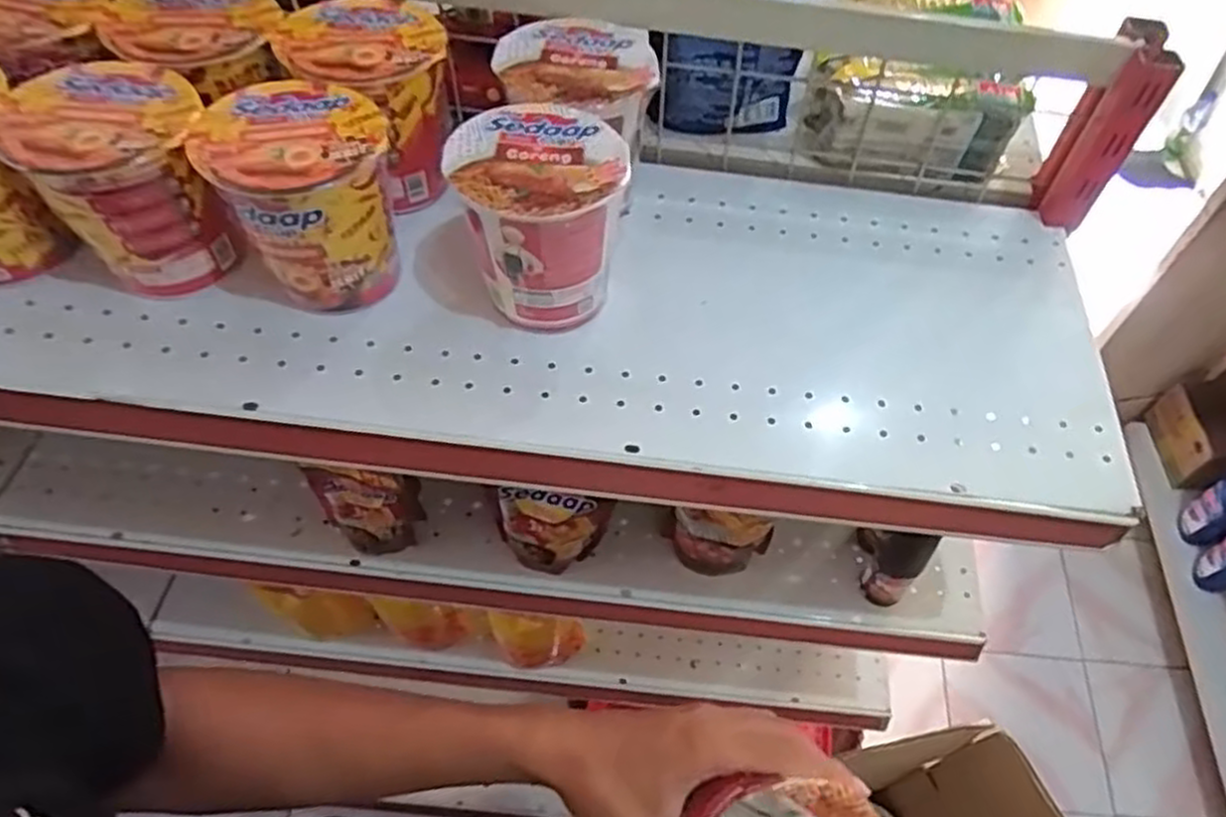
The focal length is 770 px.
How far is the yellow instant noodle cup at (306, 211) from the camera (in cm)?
49.4
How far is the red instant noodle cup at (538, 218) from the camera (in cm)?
50.2
